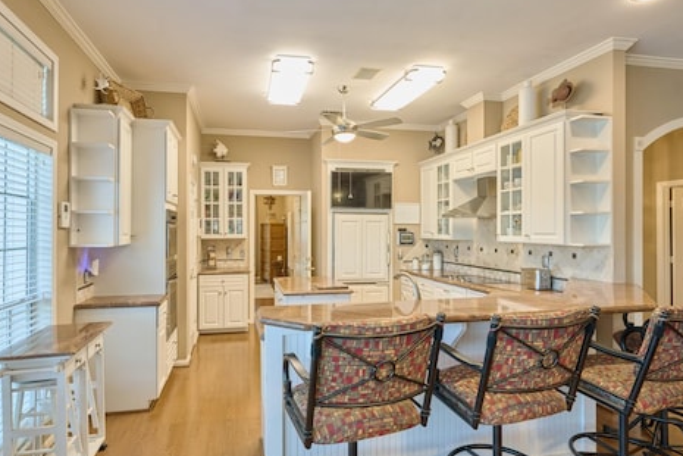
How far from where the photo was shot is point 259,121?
5833 mm

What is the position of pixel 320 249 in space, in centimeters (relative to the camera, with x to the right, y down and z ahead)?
(-31, 30, 598)

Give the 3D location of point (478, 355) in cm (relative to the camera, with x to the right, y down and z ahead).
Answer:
(80, 75, 252)

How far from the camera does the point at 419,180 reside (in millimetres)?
6214

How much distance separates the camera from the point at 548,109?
4.10 meters

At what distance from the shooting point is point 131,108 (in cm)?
383

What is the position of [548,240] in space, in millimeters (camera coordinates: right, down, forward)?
(1811, 108, 3769)

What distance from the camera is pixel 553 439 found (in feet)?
8.52

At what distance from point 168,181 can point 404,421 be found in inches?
120

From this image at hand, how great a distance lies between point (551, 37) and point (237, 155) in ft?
14.6

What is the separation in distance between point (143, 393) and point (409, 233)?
4.08m

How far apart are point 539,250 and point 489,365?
3040 mm

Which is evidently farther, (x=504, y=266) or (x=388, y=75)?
(x=504, y=266)

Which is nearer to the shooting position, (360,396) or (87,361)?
(360,396)

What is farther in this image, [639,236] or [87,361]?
[639,236]

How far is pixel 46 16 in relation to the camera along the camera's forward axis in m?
2.63

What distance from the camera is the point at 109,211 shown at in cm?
320

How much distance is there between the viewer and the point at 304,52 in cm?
353

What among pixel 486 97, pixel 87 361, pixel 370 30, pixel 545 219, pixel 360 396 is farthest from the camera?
pixel 486 97

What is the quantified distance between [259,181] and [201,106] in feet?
5.27

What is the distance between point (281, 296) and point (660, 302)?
480 centimetres

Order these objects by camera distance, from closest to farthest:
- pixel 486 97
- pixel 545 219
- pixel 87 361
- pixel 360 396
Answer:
pixel 360 396
pixel 87 361
pixel 545 219
pixel 486 97

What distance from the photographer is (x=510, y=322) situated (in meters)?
1.72
